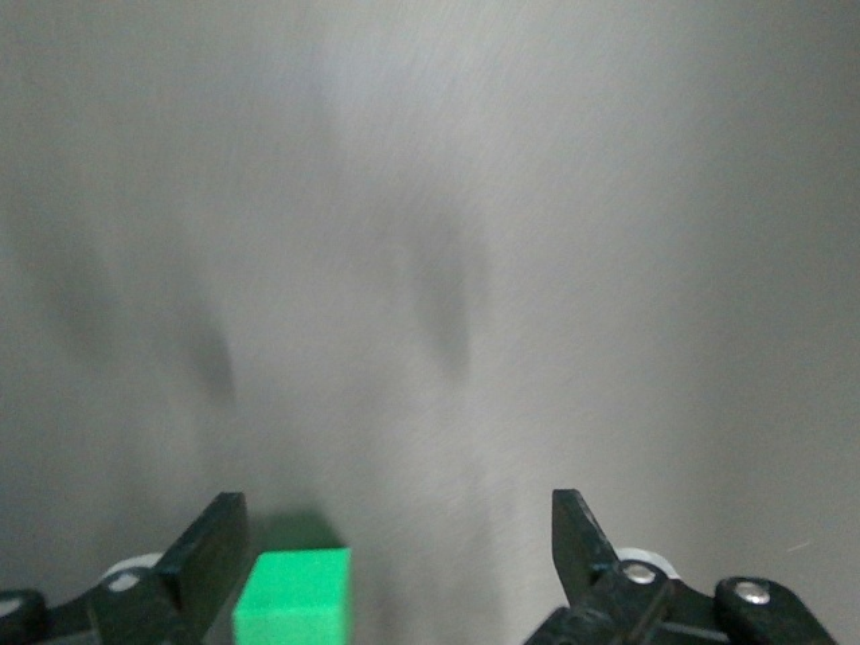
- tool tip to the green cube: 51 millimeters
